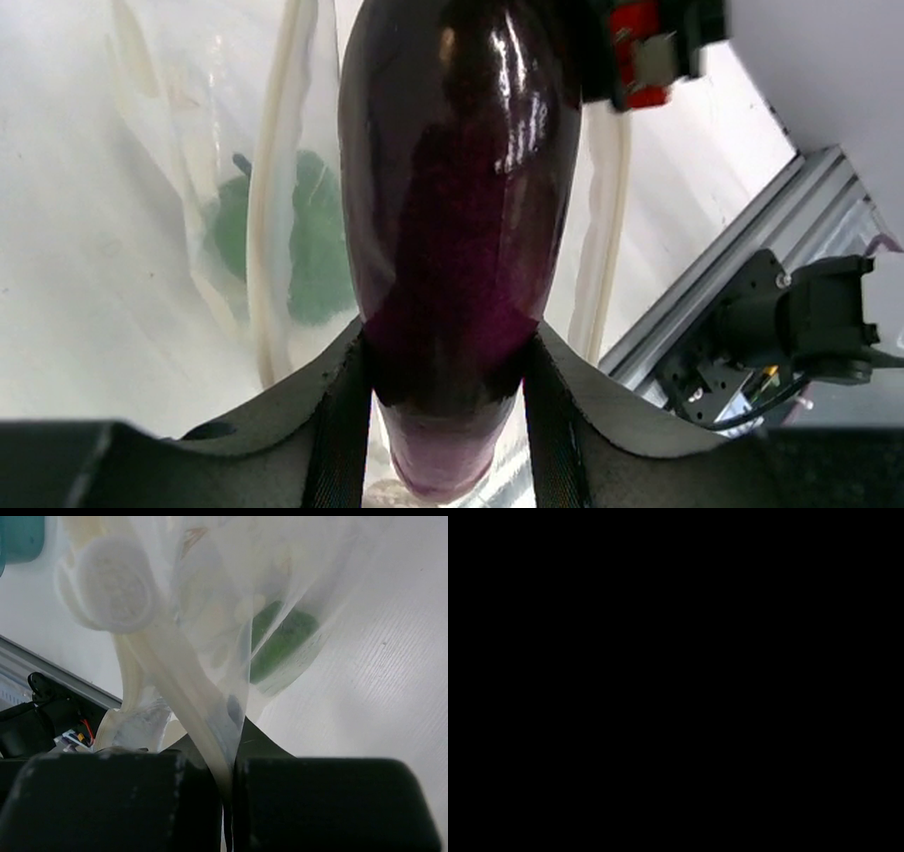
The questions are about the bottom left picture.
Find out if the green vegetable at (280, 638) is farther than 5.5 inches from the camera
yes
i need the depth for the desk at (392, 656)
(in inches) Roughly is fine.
12 inches
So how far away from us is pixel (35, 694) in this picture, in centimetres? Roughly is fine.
51 centimetres
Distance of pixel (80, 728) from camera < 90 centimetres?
yes
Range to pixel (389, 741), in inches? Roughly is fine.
13 inches
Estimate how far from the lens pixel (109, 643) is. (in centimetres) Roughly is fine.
45 centimetres
